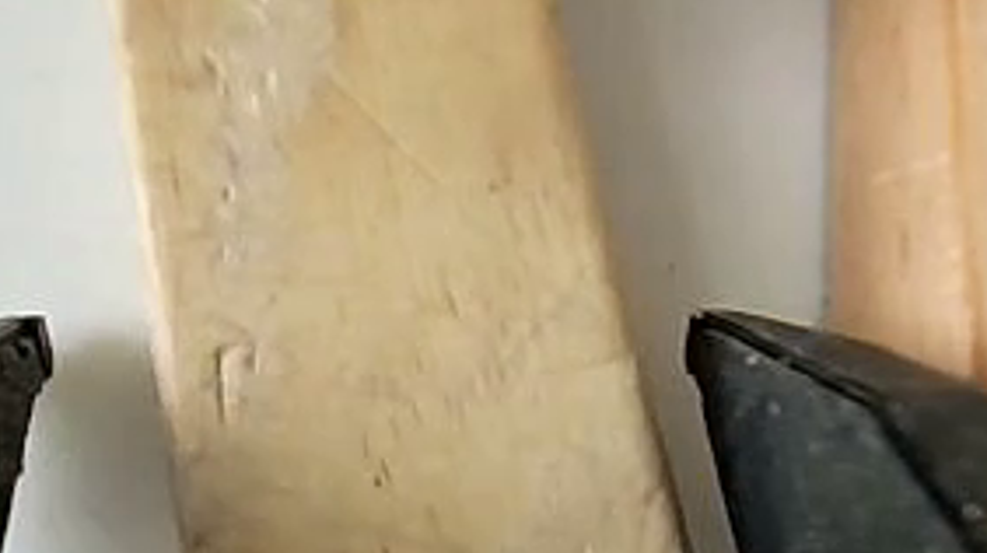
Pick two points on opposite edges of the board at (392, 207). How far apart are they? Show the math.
True span: about 3.8 cm
Opposite edges: (152, 251), (586, 172)
Span in pixels = sqrt((586 - 152)^2 + (251 - 172)^2) = 441 px
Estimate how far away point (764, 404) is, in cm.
8.6
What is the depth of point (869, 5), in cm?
11.4
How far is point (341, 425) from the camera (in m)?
0.09
